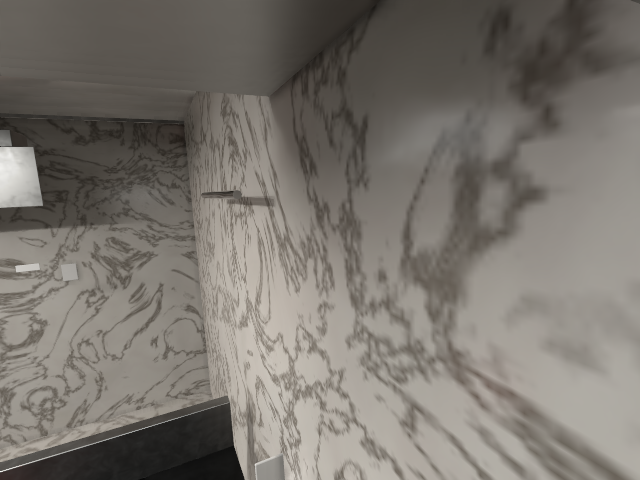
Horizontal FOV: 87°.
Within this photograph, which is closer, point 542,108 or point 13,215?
point 542,108

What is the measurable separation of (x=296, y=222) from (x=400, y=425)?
565 mm

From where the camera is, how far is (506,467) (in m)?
0.42

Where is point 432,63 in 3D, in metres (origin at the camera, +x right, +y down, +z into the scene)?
(0.152, -0.239, 0.460)

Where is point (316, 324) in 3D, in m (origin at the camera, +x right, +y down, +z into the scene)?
(-0.009, 0.228, 0.916)

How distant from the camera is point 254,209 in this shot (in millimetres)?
1365

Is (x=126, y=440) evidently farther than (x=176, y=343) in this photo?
No

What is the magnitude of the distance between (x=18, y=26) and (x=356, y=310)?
2.584 ft

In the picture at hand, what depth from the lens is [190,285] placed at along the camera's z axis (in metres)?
3.73

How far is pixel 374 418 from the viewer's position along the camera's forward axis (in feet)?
2.28

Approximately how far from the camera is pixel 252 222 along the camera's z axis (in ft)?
4.64

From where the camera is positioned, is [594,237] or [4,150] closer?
[594,237]

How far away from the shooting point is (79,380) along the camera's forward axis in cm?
337.1

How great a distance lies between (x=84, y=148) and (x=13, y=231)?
0.95 m

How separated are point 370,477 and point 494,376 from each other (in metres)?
0.48

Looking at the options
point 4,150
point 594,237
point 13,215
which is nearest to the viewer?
point 594,237

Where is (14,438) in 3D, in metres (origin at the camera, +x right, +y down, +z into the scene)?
(-2.874, 1.867, 3.194)

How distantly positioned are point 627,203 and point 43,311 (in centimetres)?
411.9

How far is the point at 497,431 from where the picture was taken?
0.43 m

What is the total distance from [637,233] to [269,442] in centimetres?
165.7

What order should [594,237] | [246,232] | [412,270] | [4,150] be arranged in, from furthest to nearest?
[4,150]
[246,232]
[412,270]
[594,237]

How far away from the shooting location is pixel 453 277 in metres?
0.47

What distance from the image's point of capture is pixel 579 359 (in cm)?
33.3
